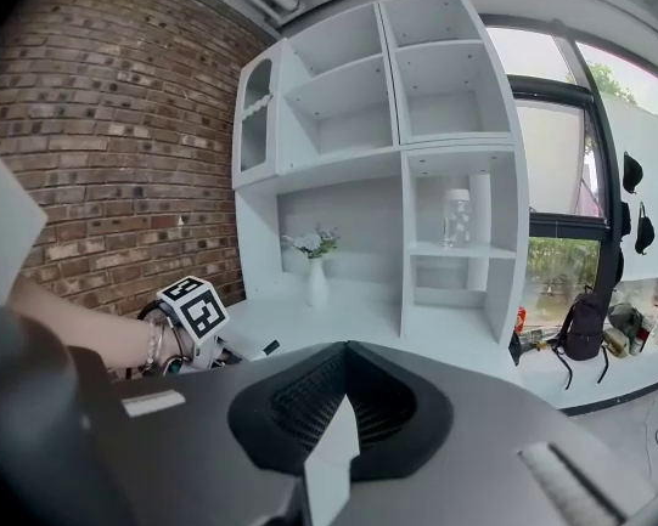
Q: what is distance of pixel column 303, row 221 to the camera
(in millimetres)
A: About 940 millimetres
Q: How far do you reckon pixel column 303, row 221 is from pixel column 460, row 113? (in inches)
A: About 33.0 inches
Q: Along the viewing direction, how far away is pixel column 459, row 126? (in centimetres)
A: About 44.8 centimetres
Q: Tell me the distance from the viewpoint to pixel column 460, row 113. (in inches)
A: About 16.9 inches
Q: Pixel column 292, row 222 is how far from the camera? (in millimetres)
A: About 978 millimetres
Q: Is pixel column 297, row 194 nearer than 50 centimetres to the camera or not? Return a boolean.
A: False
